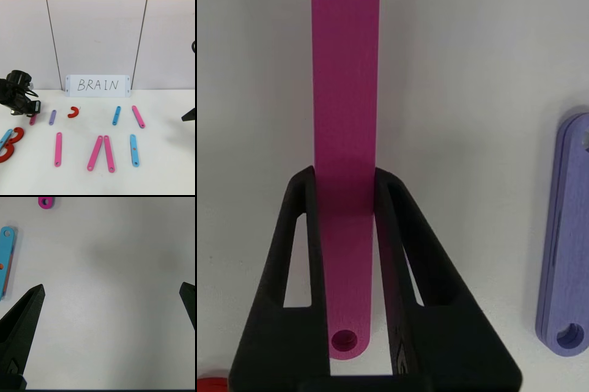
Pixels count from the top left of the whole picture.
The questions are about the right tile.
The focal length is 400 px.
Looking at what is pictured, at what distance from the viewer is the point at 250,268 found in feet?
0.443

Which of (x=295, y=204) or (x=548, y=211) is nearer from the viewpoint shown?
(x=295, y=204)

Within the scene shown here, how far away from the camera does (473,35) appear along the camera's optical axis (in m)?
0.141

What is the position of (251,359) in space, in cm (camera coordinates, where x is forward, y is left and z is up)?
(6.6, 2.5, -2.9)

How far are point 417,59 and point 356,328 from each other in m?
0.092

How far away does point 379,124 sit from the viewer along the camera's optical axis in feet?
0.452

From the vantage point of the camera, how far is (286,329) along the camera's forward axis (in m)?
0.073

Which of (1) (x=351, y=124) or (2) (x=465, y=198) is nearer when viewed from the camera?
(1) (x=351, y=124)

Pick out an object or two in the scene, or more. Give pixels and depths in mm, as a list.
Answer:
- pink strip (345,165): 112 mm

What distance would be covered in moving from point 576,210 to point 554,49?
5.6 centimetres

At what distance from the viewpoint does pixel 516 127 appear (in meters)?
0.149

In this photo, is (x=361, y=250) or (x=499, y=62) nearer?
(x=361, y=250)

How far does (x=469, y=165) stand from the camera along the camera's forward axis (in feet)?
0.483

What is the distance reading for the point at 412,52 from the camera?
13.7 centimetres

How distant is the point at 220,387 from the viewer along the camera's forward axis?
13.3 centimetres

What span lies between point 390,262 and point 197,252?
0.252 ft

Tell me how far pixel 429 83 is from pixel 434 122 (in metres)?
0.013

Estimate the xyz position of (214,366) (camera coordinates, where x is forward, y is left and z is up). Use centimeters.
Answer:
(13.7, 6.7, -6.4)
